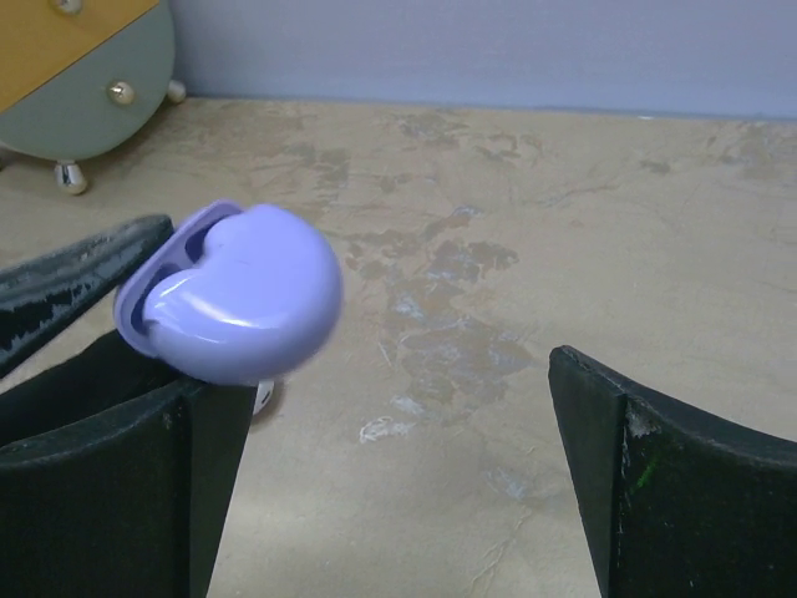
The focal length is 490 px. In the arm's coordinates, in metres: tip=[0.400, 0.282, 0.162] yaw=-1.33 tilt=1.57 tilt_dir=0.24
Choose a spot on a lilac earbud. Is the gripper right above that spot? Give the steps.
Lilac earbud: pixel (237, 302)
Where the gripper would land: (439, 503)
Error right in the picture ≈ -0.032 m
Error up in the picture ≈ -0.010 m, after correcting for the viewing angle (in raw pixels, the point is above the landing spot)
Picture right, in the arm's axes = (cos(yaw), sin(yaw)) = (cos(-1.33), sin(-1.33)) = (0.238, -0.971)
Picture up, in the arm's axes = (-sin(yaw), cos(yaw)) = (0.971, 0.238)
Move = error right · picture right + error up · picture up = -0.032 · (0.238, -0.971) + (-0.010) · (0.971, 0.238) = (-0.017, 0.029) m
Goal = tip + move = (0.400, 0.282) + (-0.017, 0.029) = (0.383, 0.311) m
Distance to move = √((-0.017)² + 0.029²) = 0.034 m
Lined up (within 0.02 m)? 0.034 ≥ 0.02, so no
